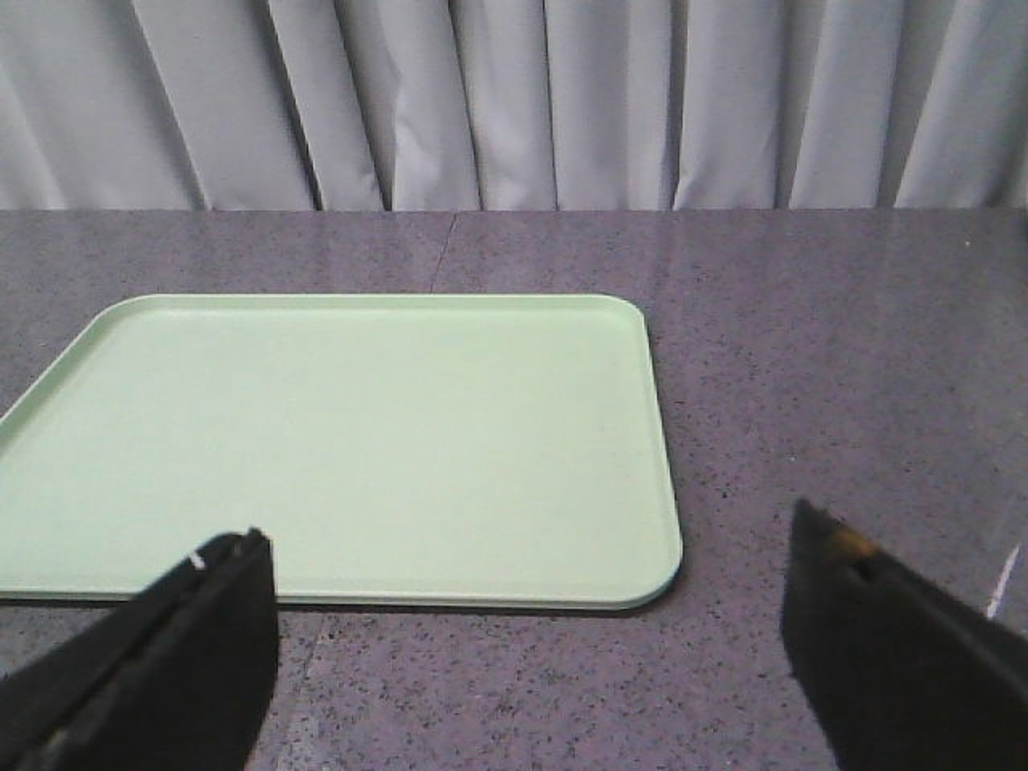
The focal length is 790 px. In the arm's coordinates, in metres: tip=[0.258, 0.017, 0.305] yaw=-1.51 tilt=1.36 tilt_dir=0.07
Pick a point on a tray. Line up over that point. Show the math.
Tray: pixel (426, 448)
Going straight down, the gripper lands: below the picture
Error right in the picture: about -0.062 m
Error up in the picture: about 0.264 m
Picture right, in the arm's axes = (cos(yaw), sin(yaw)) = (cos(-1.51), sin(-1.51)) = (0.061, -0.998)
Picture up, in the arm's axes = (-sin(yaw), cos(yaw)) = (0.998, 0.061)
Move = error right * picture right + error up * picture up = -0.062 * (0.061, -0.998) + 0.264 * (0.998, 0.061) = (0.260, 0.078) m
New position = tip + move = (0.258, 0.017) + (0.260, 0.078) = (0.518, 0.095) m
Distance to move = sqrt(0.260^2 + 0.078^2) = 0.271 m
Lined up already (within 0.02 m)? 0.271 >= 0.02, so no
